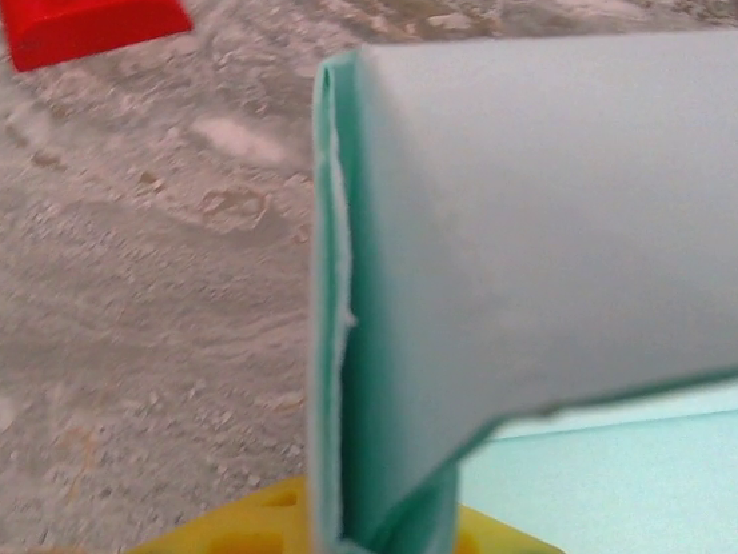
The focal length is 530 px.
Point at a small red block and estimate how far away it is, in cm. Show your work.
Location: (52, 24)
Endpoints: (4, 29), (191, 29)
Size in the image = 191 - 4 = 187 px
True size ≈ 6.1 cm
Distance = focal length * true size / size in the image = 530 * 6.1 / 187 = 17.3 cm
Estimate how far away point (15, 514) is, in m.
0.144
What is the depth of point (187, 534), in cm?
6.9
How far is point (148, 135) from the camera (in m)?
0.179
